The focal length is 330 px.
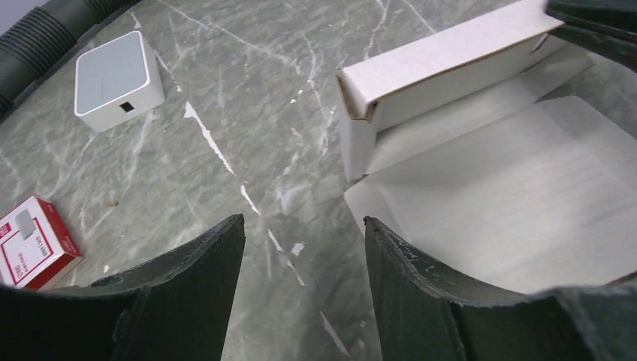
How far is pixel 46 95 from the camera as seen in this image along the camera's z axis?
340 mm

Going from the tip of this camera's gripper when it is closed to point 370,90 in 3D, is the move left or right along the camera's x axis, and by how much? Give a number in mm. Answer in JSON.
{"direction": "right", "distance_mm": 27}

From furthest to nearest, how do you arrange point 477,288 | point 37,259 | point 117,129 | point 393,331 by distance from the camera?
point 117,129, point 37,259, point 393,331, point 477,288

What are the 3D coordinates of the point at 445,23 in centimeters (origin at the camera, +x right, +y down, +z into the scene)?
(10.6, -13.1, 26.5)

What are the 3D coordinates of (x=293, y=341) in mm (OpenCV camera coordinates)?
(-12, 79, 162)

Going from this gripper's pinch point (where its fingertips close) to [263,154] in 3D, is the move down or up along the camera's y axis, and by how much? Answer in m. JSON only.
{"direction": "up", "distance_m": 0.037}

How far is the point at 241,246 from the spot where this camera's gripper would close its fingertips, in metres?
0.03

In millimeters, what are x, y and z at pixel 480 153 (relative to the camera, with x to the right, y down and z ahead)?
(98, -18, 195)

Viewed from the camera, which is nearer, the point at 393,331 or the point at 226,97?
the point at 393,331

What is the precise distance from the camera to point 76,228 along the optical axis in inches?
9.12

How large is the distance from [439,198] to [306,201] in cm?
7.9

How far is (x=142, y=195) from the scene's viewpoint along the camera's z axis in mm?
236

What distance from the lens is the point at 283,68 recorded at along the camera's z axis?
0.913ft

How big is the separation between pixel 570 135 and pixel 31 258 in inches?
13.42

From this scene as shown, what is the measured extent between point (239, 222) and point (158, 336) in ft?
0.23

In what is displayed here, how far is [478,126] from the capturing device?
0.673 ft

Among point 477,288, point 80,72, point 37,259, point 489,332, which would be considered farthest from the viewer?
point 80,72

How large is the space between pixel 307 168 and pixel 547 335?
0.18 metres

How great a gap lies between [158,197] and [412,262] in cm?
19.9

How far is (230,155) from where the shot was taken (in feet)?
0.78

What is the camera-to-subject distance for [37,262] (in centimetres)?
20.2

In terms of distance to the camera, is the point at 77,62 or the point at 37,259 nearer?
the point at 37,259

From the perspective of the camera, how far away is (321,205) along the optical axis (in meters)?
0.20

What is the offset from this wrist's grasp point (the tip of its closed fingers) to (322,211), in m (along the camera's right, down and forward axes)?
(0.009, 0.000, 0.047)

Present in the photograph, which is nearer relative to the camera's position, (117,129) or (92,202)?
(92,202)

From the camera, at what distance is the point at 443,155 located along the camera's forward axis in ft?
0.65

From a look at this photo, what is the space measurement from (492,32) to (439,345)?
131 millimetres
